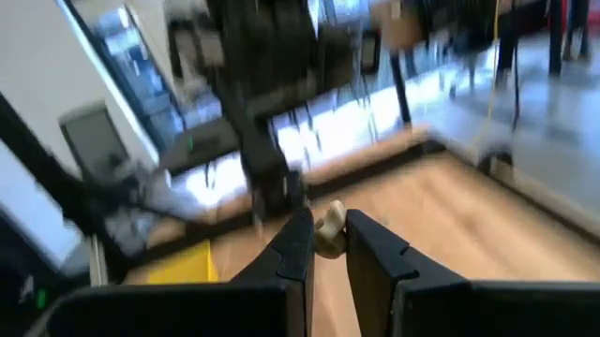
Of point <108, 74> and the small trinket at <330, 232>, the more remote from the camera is point <108, 74>.
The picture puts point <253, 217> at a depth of 0.65 m.
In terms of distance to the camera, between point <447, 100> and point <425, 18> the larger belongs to point <447, 100>.
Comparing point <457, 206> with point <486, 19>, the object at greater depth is point <486, 19>.
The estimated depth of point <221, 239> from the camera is 0.65 m.
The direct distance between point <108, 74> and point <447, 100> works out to 3.52 m.
